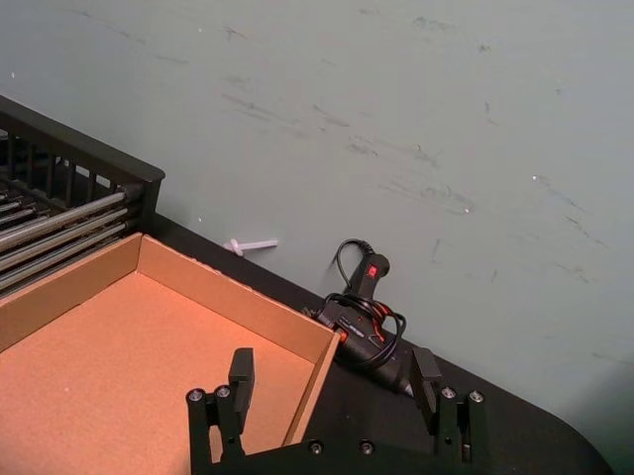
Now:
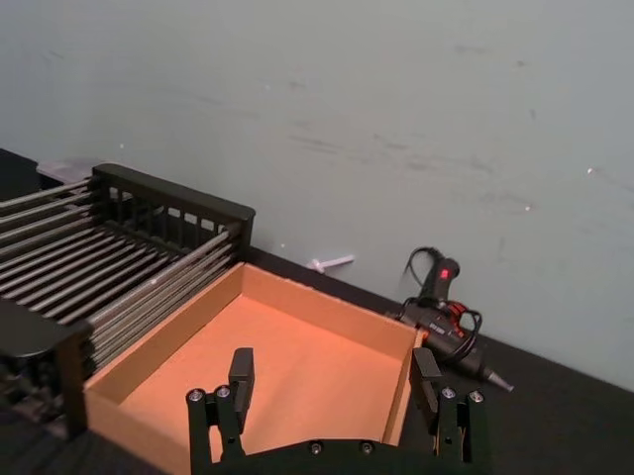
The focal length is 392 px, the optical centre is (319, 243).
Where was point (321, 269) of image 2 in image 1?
[239, 251]
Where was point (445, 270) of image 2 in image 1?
[373, 267]
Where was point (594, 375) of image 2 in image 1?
[508, 390]
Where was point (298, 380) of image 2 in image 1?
[187, 380]
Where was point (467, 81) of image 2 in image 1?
[422, 61]
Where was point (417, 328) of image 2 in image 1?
[335, 328]
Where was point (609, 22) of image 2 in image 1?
[575, 20]
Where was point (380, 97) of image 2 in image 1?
[327, 64]
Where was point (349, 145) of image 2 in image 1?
[285, 115]
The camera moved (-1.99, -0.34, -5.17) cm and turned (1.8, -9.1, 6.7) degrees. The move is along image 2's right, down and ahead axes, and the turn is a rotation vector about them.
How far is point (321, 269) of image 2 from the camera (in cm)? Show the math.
Same point in image 1: (239, 251)
Lens distortion: small
Without the rotation = (239, 251) rotated by (-1.8, 9.1, -6.7) degrees = (304, 269)
Shift in x = 304 - 321 = -17 px
Pixels from centre = 304 - 319 = -15 px
Depth = (focal length × move right - pixels from centre × move ahead) / shift = (392 × (-1.99) - (-15) × (-5.17)) / (-17) = (-780.08 - 77.55) / (-17) = -857.63 / (-17) = 50.4 cm
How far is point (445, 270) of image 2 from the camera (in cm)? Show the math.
Same point in image 1: (373, 267)
Lens distortion: small
Without the rotation = (373, 267) rotated by (-1.8, 9.1, -6.7) degrees = (442, 270)
Shift in x = 442 - 445 = -3 px, too small to triangulate
Depth by eye ≈ 42.2 cm
